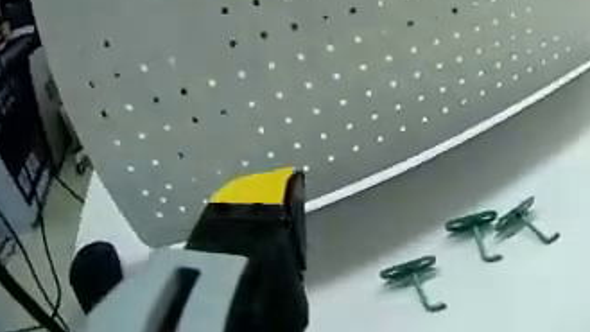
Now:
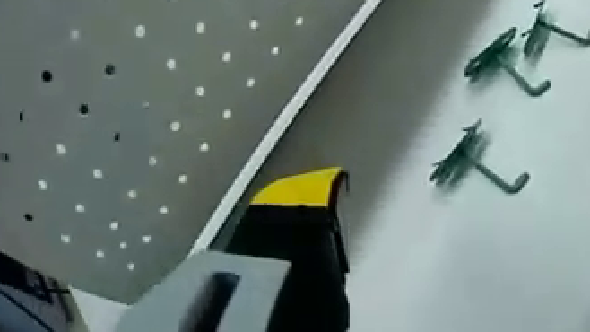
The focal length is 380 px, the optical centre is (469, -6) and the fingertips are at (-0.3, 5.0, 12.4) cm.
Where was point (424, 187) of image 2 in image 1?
[377, 280]
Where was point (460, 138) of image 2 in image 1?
[412, 259]
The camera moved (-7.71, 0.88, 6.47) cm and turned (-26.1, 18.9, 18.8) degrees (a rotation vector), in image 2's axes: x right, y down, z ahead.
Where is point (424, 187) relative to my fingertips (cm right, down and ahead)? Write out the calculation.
In image 1: (377, 280)
Lens distortion: too large to triangulate
Depth: about 19.3 cm
Right of the camera: about -2.6 cm
Down from the camera: about 10.8 cm
From the fingertips = (right, down, depth) - fingertips = (-2.6, 10.8, 19.3) - (-0.3, 5.0, 12.4) = (-2.3, 5.8, 6.9) cm
Between the fingers? no
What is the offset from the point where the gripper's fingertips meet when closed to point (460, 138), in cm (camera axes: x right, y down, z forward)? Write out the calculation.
In image 1: (412, 259)
Lens distortion: too large to triangulate
Depth: about 21.2 cm
Right of the camera: about -0.6 cm
Down from the camera: about 8.4 cm
From the fingertips = (right, down, depth) - fingertips = (-0.6, 8.4, 21.2) - (-0.3, 5.0, 12.4) = (-0.3, 3.4, 8.8) cm
Between the fingers? no
